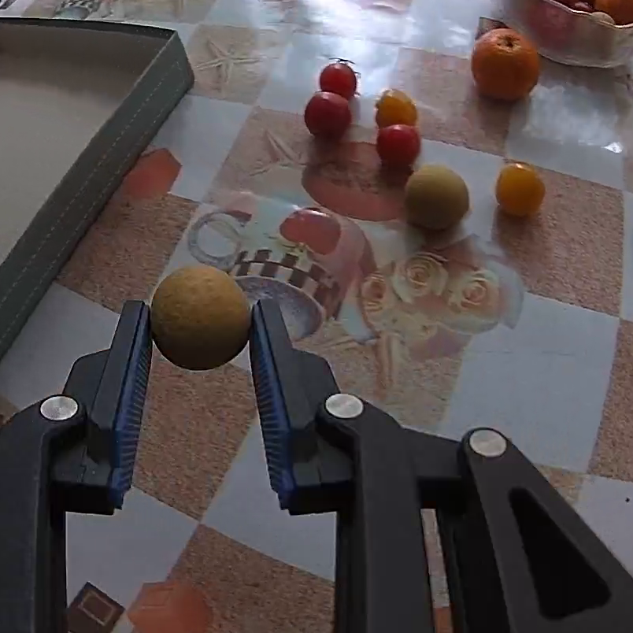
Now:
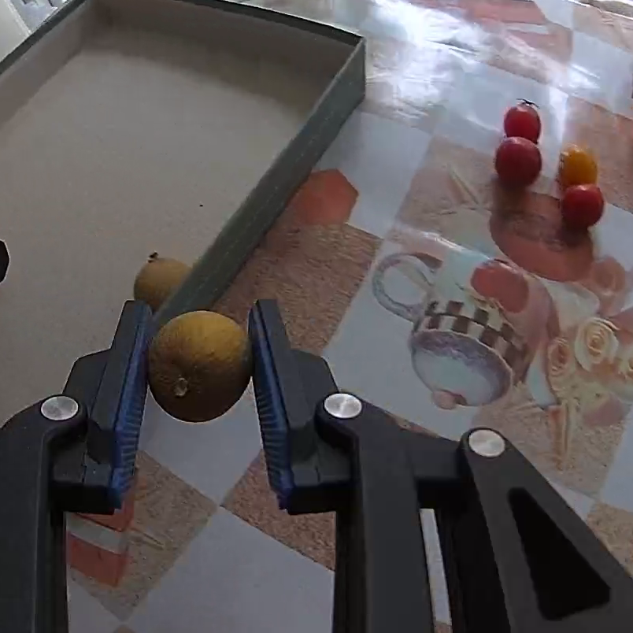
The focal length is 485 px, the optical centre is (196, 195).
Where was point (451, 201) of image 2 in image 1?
[265, 160]
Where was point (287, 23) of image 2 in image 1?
[123, 28]
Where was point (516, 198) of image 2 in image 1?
[331, 149]
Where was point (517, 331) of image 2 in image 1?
[327, 271]
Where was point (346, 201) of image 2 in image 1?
[170, 174]
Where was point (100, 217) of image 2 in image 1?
out of view
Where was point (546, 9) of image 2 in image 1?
out of view
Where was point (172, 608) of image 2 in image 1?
hidden
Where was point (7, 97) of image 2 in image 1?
out of view
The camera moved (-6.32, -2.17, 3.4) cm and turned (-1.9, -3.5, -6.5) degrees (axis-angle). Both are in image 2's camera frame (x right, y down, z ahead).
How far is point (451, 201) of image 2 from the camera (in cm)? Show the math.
Match in image 1: (265, 160)
Lens distortion: too large to triangulate
Depth by eye ≈ 19.2 cm
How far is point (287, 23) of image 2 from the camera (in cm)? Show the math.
Match in image 1: (123, 28)
Lens distortion: too large to triangulate
Depth by eye ≈ 24.2 cm
